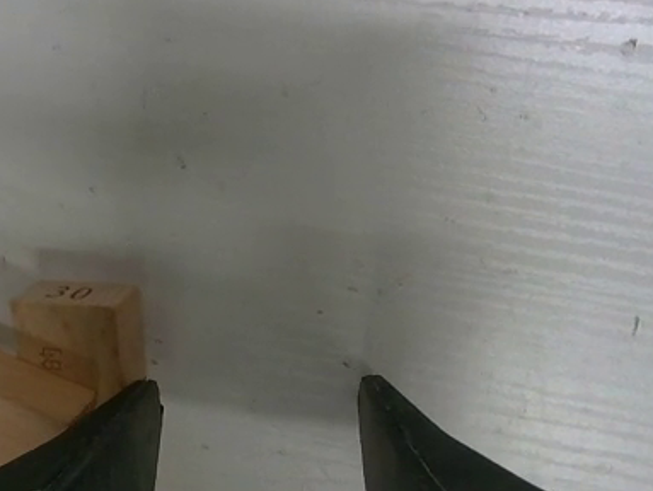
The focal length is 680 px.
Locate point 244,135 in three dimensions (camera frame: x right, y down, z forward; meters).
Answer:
(-0.017, -0.022, 0.138)

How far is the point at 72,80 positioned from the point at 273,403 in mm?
82

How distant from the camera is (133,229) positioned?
14.6 cm

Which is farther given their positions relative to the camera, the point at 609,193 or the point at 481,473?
the point at 609,193

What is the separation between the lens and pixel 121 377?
140mm

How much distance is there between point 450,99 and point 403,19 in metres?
0.02

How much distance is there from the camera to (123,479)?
107mm

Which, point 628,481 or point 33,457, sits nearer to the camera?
point 33,457

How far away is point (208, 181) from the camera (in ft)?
0.46

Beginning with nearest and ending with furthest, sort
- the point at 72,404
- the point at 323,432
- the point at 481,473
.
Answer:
the point at 481,473, the point at 72,404, the point at 323,432

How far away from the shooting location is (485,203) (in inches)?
5.39

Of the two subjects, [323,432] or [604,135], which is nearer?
[604,135]

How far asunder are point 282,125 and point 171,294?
0.146ft

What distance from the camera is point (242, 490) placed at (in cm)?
16.0

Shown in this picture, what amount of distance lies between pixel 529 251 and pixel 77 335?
0.10 meters

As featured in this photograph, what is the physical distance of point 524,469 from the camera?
151 mm

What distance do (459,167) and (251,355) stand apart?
0.06 m

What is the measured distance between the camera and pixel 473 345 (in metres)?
0.14

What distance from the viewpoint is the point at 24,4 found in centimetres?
13.6

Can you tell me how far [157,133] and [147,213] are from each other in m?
0.02

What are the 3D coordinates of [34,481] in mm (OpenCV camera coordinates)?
(-38, 31, 84)

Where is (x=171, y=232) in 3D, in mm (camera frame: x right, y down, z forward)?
(-34, -3, 145)

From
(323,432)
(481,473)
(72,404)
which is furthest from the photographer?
(323,432)
